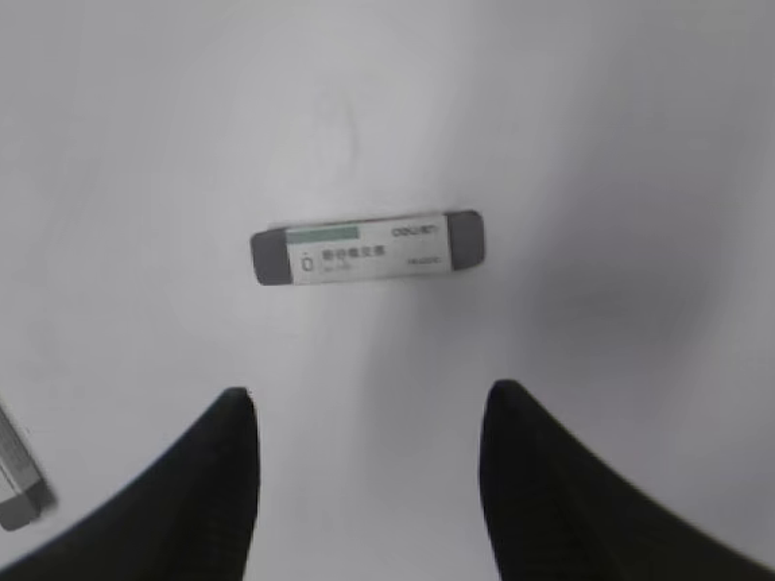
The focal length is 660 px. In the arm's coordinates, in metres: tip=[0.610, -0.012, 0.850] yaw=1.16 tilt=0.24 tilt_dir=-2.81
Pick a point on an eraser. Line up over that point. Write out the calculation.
Eraser: pixel (426, 243)
Spot straight below the gripper: (406, 329)
Error right in the picture ≈ 0.005 m
Error up in the picture ≈ 0.025 m
Picture right, in the arm's axes = (cos(yaw), sin(yaw)) = (cos(1.16), sin(1.16)) = (0.399, 0.917)
Picture up, in the arm's axes = (-sin(yaw), cos(yaw)) = (-0.917, 0.399)
Move = error right × picture right + error up × picture up = 0.005 × (0.399, 0.917) + 0.025 × (-0.917, 0.399) = (-0.021, 0.015) m
Target = tip + move = (0.610, -0.012) + (-0.021, 0.015) = (0.589, 0.003) m
Length of the move = √((-0.021)² + 0.015²) = 0.026 m
Lined up before the move (within 0.02 m)? 0.026 ≥ 0.02, so no
